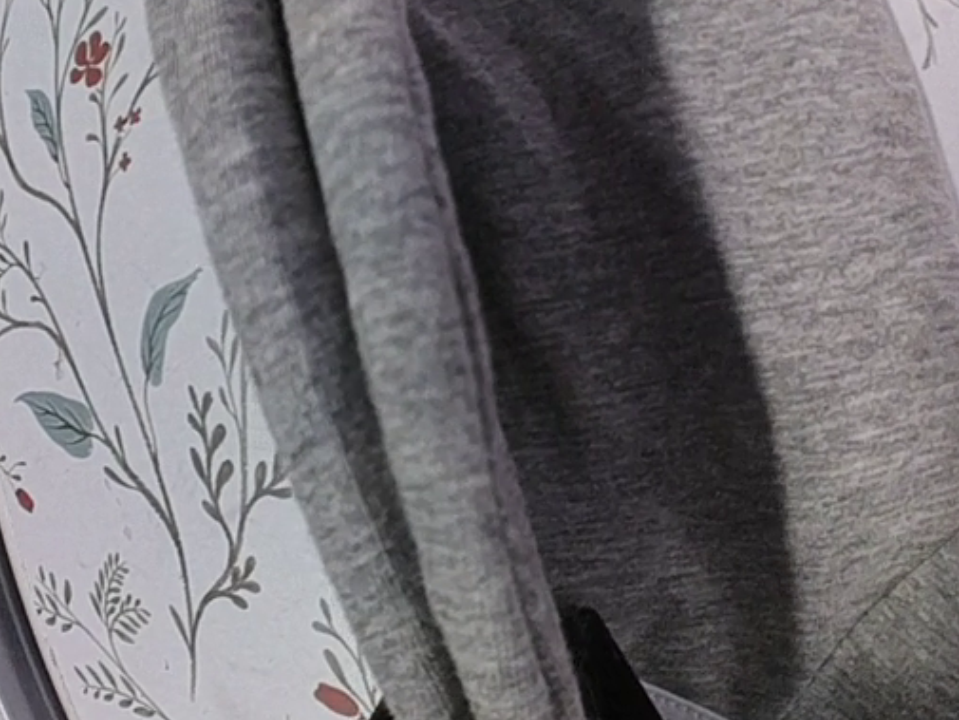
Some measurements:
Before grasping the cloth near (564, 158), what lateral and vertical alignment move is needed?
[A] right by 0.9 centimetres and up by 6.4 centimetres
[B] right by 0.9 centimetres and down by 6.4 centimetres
A
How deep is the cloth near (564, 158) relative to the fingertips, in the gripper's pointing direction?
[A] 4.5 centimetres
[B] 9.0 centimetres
A
